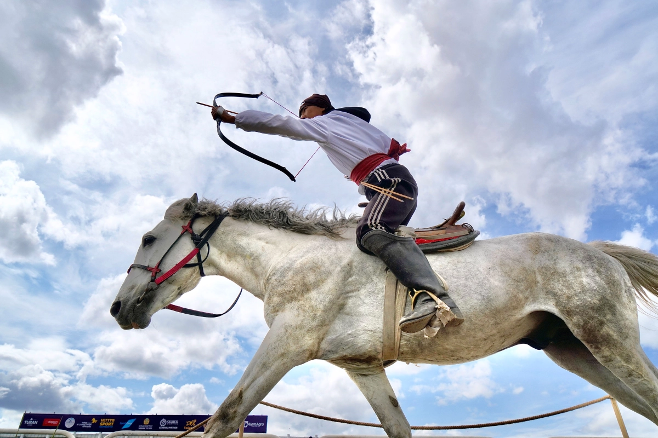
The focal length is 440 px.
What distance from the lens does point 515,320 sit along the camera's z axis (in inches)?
166

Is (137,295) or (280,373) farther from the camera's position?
(137,295)

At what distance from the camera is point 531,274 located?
432cm

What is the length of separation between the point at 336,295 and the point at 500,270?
161 centimetres

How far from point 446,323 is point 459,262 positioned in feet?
2.54

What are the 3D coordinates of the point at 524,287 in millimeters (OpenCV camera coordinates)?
(1890, 665, 4250)

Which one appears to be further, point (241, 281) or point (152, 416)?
point (152, 416)

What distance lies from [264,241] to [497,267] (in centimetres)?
242

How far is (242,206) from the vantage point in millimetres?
5324

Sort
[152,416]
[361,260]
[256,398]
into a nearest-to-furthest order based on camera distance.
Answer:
[256,398] < [361,260] < [152,416]

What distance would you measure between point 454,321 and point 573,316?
1.29 metres

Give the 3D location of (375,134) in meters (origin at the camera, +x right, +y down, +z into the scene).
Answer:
(0.51, -0.93, 4.88)

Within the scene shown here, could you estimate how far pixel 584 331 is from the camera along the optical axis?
4137 mm

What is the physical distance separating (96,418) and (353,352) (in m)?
42.5

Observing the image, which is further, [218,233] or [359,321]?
[218,233]

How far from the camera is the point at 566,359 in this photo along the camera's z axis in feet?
16.1

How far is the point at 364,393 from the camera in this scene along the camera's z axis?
473 cm

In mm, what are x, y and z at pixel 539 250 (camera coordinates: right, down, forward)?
(2156, 322, 4496)

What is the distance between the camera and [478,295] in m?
4.08

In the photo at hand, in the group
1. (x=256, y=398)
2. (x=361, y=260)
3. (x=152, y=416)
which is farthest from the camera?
(x=152, y=416)

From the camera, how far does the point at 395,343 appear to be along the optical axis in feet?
13.1

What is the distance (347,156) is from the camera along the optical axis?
4742 millimetres

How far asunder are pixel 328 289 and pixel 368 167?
1.42 metres
